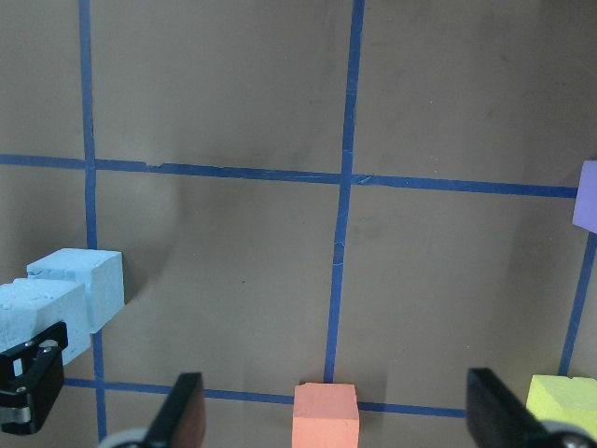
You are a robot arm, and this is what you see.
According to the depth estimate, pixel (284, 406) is 464 millimeters from the camera.
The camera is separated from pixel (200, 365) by 459 millimeters.
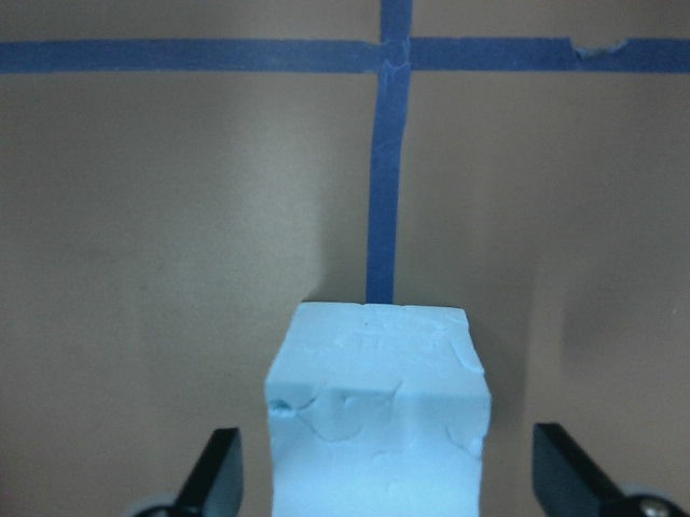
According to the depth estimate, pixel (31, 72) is 174 millimeters from the camera.
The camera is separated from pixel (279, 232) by 182 millimeters.
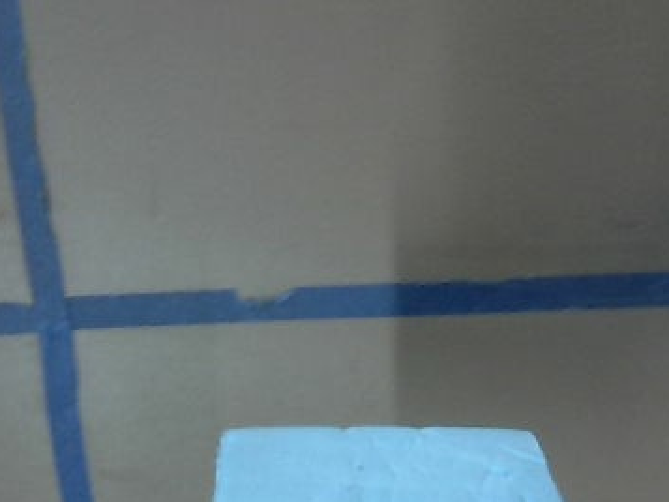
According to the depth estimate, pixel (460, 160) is 234 millimeters from the camera.
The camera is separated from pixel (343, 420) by 252 millimeters.
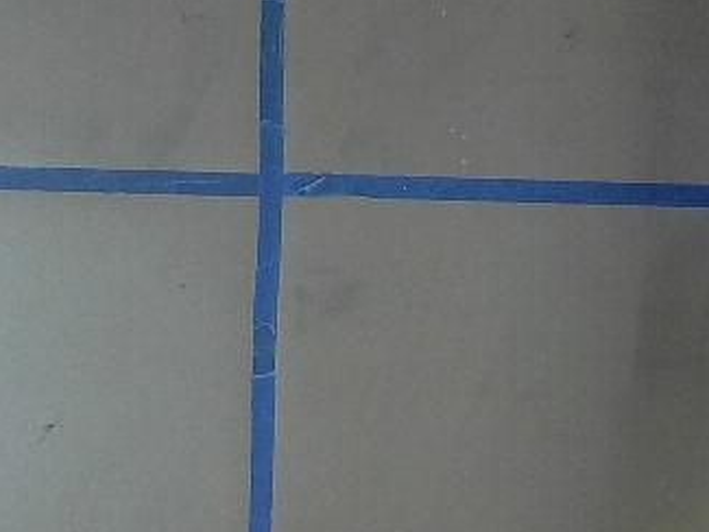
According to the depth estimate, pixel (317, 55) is 421 millimeters from the camera.
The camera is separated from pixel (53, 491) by 448 millimeters.
